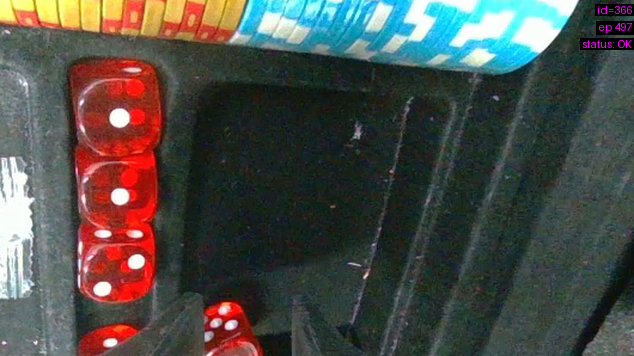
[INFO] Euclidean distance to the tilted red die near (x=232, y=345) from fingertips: 14 millimeters.
